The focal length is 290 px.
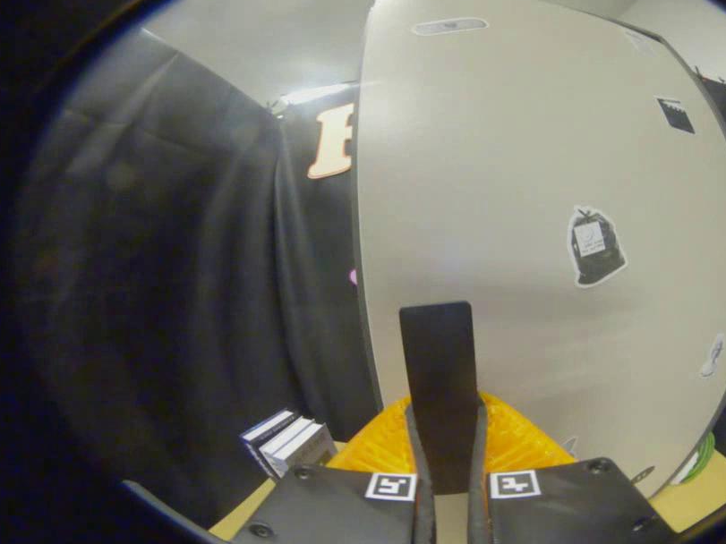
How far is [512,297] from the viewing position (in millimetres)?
150

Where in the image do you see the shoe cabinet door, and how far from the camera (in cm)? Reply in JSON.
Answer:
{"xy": [543, 210], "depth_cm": 14.6}

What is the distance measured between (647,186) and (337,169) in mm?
994

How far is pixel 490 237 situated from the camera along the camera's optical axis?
6.04 inches

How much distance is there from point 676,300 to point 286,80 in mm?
1794

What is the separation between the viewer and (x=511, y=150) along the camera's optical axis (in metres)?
0.149

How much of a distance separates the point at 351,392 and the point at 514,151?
0.931m

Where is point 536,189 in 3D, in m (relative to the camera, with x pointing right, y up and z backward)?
(0.100, 0.059, -0.146)

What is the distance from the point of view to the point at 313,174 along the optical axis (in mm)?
1055

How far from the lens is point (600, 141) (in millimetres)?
131

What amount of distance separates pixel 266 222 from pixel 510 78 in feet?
3.197

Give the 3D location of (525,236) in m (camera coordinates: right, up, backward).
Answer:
(0.092, 0.024, -0.149)

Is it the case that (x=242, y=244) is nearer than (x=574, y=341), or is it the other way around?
(x=574, y=341)

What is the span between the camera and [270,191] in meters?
1.039

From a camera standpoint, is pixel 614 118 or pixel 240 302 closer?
pixel 614 118

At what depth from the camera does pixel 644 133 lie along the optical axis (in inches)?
4.63

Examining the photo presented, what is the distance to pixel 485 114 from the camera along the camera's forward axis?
15.1 centimetres
